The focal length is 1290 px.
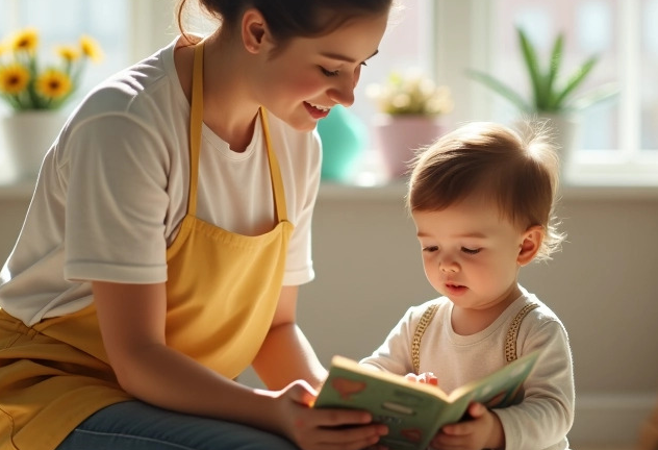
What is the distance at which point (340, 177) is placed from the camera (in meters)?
3.19

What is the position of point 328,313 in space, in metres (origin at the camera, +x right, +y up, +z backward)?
(0.00, -0.22, -3.17)

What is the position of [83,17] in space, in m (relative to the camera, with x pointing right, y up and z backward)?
(-0.64, 0.54, -3.38)

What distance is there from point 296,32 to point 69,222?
34cm

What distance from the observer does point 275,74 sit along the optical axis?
1.52 meters

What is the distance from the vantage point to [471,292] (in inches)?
64.5

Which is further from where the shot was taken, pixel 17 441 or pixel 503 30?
pixel 503 30

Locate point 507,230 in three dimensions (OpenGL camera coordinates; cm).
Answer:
(23, -1, -163)

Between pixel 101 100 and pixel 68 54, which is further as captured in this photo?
pixel 68 54

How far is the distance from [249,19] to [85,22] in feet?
6.43

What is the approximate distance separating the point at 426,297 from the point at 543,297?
0.29m

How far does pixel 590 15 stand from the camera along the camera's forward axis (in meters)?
3.39

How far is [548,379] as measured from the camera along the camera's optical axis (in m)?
1.59

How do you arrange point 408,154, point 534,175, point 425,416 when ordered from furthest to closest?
point 408,154 > point 534,175 > point 425,416

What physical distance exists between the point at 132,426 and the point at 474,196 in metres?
0.50

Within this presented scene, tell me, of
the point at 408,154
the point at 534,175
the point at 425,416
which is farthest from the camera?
the point at 408,154

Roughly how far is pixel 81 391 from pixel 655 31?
7.55 ft

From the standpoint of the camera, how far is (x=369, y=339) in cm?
317

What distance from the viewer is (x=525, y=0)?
3.39 metres

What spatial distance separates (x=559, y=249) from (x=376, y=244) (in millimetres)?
450

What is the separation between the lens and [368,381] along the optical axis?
134 centimetres

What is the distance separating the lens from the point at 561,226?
3.20 meters

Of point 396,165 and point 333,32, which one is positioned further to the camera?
point 396,165
